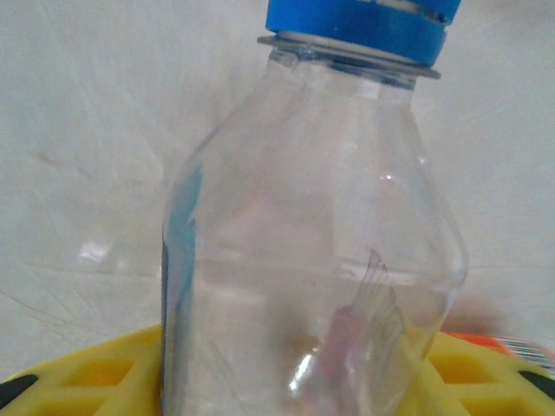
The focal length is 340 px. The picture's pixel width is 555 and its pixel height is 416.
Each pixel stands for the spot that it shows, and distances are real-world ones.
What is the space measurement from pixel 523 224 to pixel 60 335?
0.882 ft

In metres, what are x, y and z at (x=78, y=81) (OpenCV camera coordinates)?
(-0.084, -0.055, 0.145)

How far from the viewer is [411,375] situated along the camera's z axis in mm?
62

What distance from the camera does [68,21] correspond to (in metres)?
0.139

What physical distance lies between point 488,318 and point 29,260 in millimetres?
268

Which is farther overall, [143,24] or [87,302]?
[87,302]

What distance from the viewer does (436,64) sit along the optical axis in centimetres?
16.7

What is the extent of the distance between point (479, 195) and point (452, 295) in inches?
2.44

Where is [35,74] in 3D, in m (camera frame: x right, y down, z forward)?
(-0.100, -0.057, 0.142)

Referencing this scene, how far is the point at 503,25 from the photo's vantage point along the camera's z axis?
16.7cm

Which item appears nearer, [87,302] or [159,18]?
[159,18]

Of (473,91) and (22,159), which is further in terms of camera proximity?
(473,91)

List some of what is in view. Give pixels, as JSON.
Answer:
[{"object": "blue-capped bottle", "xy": [303, 217]}]

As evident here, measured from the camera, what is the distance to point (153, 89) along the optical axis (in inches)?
5.95

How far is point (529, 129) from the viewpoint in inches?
7.30

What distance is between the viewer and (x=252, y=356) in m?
0.045

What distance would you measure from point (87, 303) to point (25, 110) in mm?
96

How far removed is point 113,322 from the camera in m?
0.179
